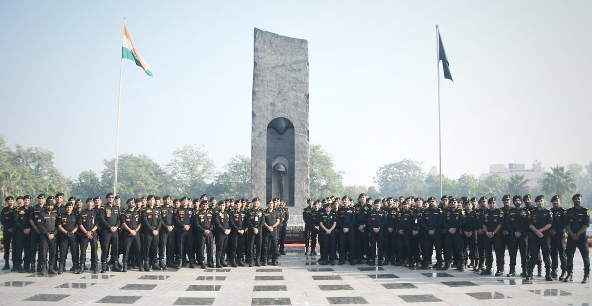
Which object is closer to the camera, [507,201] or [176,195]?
[507,201]

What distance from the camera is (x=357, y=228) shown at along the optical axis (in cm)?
984

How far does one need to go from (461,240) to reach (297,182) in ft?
24.0

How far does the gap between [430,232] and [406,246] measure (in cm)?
74

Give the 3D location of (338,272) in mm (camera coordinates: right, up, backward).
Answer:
(851, -2385, -8531)

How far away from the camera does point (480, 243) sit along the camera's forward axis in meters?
8.74

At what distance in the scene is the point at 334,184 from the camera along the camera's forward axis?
178 ft

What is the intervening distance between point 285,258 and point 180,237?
3.05 metres

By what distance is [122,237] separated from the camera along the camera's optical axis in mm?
8617

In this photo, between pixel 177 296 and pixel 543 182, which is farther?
pixel 543 182

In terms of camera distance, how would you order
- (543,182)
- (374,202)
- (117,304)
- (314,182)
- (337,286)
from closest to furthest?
(117,304)
(337,286)
(374,202)
(543,182)
(314,182)

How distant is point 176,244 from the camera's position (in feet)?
30.1

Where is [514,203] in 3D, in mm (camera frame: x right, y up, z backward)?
(4058, -938, -7938)

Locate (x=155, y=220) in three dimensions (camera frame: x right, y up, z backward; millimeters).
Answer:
(-2859, -1377, -8688)

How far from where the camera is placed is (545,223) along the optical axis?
24.9ft

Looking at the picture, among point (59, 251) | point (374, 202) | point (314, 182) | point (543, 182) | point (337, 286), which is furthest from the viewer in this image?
point (314, 182)

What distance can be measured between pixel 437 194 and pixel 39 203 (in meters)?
67.5

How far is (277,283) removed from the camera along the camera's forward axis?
23.8ft

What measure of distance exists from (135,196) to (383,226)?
4570 centimetres

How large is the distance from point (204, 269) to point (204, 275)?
0.94 m

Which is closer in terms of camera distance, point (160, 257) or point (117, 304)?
point (117, 304)

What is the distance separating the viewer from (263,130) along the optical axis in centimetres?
1534

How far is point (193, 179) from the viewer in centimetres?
5394
